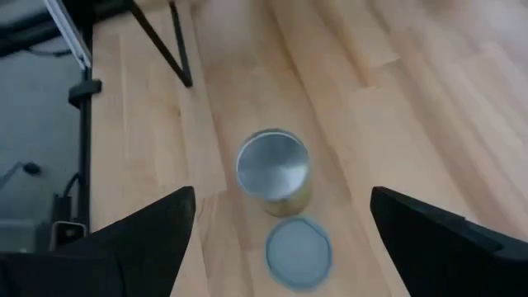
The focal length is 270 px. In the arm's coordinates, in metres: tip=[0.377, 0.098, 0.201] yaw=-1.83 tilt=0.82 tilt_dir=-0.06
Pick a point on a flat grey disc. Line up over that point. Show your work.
Flat grey disc: pixel (299, 246)
Spot straight below the gripper: (308, 240)
Gap right in the picture ≈ -0.009 m
Gap up in the picture ≈ -0.004 m
Picture right, in the arm's axes = (cos(yaw), sin(yaw)) = (cos(-1.83), sin(-1.83)) = (-0.256, -0.967)
Picture up, in the arm's axes = (-sin(yaw), cos(yaw)) = (0.967, -0.256)
Move = gap right * picture right + gap up * picture up = -0.009 * (-0.256, -0.967) + (-0.004) * (0.967, -0.256) = (-0.002, 0.010) m
New position = tip + move = (0.377, 0.098) + (-0.002, 0.010) = (0.375, 0.108) m
Distance to move = sqrt((-0.002)^2 + 0.010^2) = 0.010 m
Already lined up (within 0.02 m)? 0.010 < 0.02, so yes
